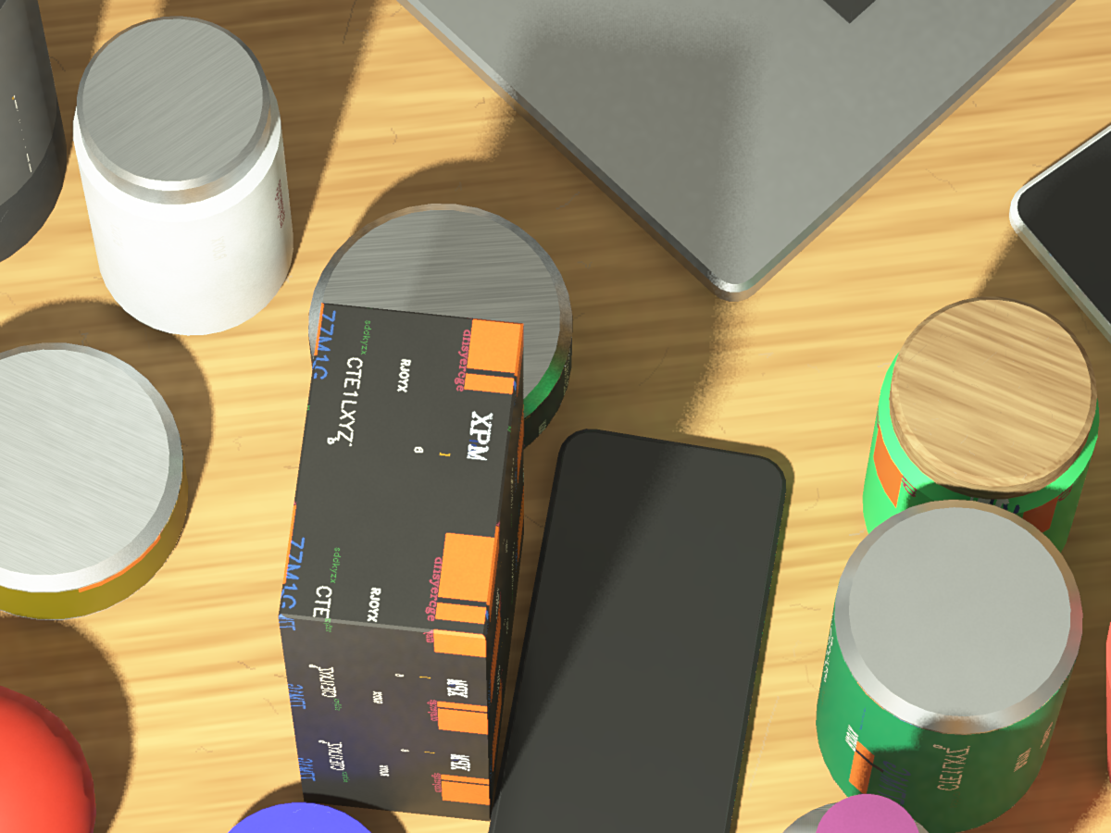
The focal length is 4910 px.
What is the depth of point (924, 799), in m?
1.51
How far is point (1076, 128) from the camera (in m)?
1.64
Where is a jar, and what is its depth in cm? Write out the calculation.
Pixel: (985, 416)
Opposite edges: (877, 407), (1097, 438)
Size in the image = sqrt((1097 - 877)^2 + (438 - 407)^2) = 222 px
True size: about 6.8 cm
Distance = focal length * true size / size in the image = 4910 * 6.8 / 222 = 150.4 cm
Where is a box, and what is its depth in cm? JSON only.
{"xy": [405, 559], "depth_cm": 139.4}
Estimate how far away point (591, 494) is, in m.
1.58
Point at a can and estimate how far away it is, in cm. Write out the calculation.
Pixel: (947, 663)
Opposite edges: (831, 627), (1062, 701)
Size in the image = sqrt((1062 - 831)^2 + (701 - 627)^2) = 243 px
True size: about 7.2 cm
Distance = focal length * true size / size in the image = 4910 * 7.2 / 243 = 145.5 cm
